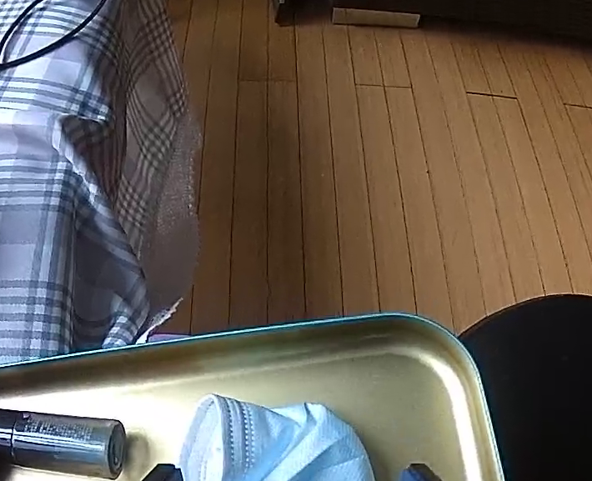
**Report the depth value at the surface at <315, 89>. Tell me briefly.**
983 mm from the camera.

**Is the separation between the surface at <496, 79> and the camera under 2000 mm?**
Yep

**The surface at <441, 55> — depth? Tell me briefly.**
Estimated at 1054 mm.

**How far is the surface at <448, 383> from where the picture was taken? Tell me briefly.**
Approximately 279 mm.

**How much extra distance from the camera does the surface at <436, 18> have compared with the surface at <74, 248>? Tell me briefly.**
By about 730 mm.

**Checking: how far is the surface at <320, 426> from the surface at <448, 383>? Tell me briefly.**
Approximately 69 mm.

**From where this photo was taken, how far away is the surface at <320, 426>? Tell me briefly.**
About 248 mm from the camera.

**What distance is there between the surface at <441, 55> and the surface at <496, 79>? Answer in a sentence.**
It's about 105 mm.

